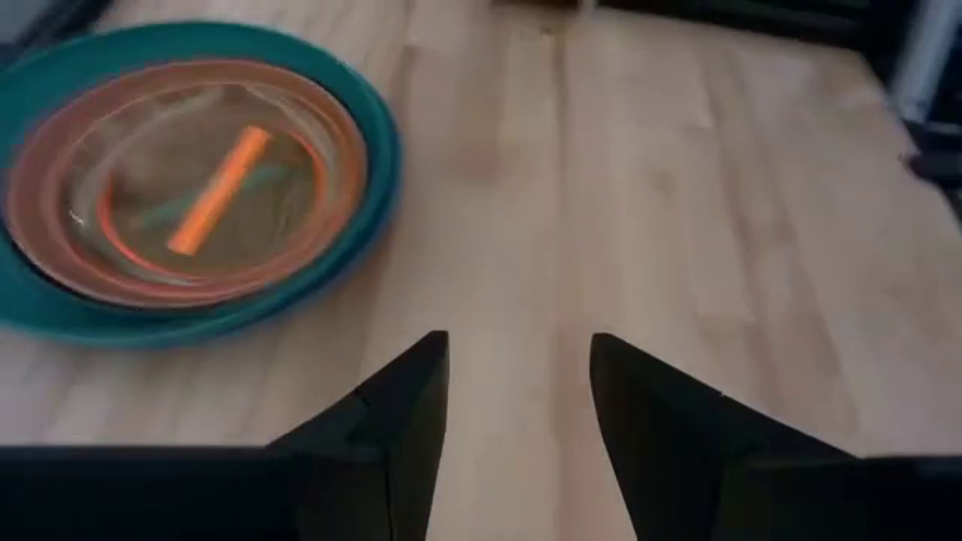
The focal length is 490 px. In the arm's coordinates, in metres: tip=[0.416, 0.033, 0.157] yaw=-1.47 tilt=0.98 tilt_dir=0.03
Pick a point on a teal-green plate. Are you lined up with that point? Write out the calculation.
Teal-green plate: at (75, 66)
Where the gripper would land, going straight down: (473, 502)
Error right in the image ~ -0.255 m
Error up in the image ~ 0.230 m
Image right, in the arm's axes = (cos(yaw), sin(yaw)) = (cos(-1.47), sin(-1.47)) = (0.101, -0.995)
Image up, in the arm's axes = (-sin(yaw), cos(yaw)) = (0.995, 0.101)
Move = error right * image right + error up * image up = -0.255 * (0.101, -0.995) + 0.230 * (0.995, 0.101) = (0.203, 0.277) m
New position = tip + move = (0.416, 0.033) + (0.203, 0.277) = (0.619, 0.310) m
Distance to move = sqrt(0.203**2 + 0.277**2) = 0.343 m
Lined up (within 0.02 m)? 0.343 >= 0.02, so no
